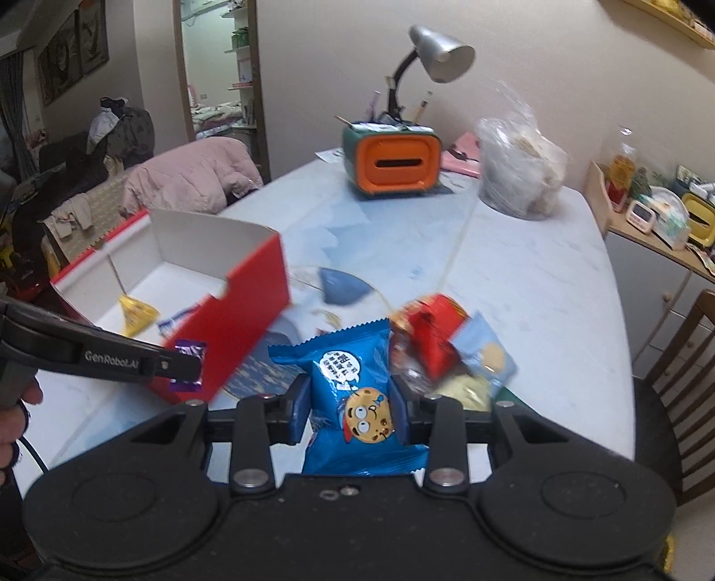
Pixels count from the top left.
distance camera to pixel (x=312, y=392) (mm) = 139
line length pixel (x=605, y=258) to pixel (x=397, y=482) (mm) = 704
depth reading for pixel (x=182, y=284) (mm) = 475
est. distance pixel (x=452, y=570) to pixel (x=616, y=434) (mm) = 388
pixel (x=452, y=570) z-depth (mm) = 35
